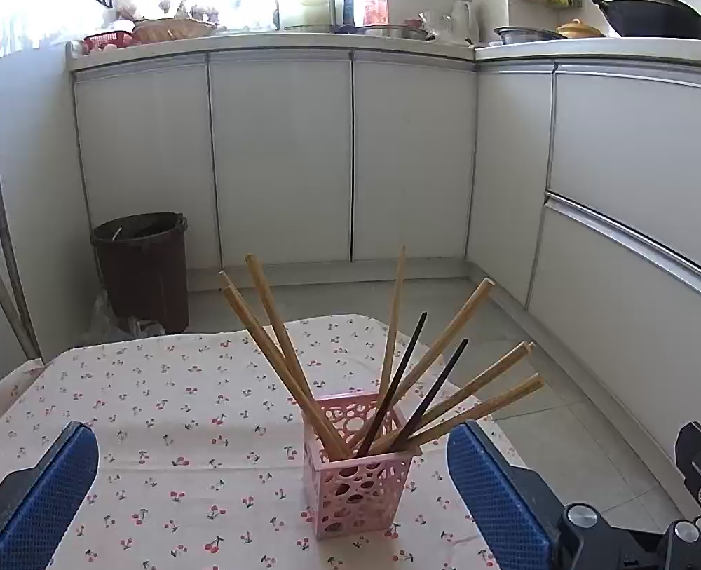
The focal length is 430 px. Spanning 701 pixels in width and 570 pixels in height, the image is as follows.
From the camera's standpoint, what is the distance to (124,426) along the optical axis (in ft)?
1.323

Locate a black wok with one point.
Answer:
(660, 21)

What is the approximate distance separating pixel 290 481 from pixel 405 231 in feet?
3.543

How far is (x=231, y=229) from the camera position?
1238mm

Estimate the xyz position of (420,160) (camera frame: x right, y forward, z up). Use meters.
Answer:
(0.223, 1.278, 0.376)

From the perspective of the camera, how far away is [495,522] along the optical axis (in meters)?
0.085

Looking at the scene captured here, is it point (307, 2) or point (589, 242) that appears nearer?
point (589, 242)

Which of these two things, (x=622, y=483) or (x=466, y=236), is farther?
(x=466, y=236)

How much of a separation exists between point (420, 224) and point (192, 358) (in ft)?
3.228

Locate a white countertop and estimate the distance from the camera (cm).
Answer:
[275,42], 103.6 cm

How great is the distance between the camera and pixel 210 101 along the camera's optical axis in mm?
1070

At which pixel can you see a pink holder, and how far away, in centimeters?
(355, 480), 28.9 centimeters

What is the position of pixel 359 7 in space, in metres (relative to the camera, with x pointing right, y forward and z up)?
(0.090, 1.554, 1.163)

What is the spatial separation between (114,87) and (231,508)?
113.3 centimetres

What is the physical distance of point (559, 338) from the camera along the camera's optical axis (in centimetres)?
97.1

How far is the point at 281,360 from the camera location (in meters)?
0.299

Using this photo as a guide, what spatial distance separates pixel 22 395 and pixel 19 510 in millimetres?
528

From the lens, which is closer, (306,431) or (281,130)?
(306,431)

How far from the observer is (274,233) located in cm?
127.5

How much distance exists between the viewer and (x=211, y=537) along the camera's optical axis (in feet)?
0.995

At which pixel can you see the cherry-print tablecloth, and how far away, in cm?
[205,550], 28.9 cm
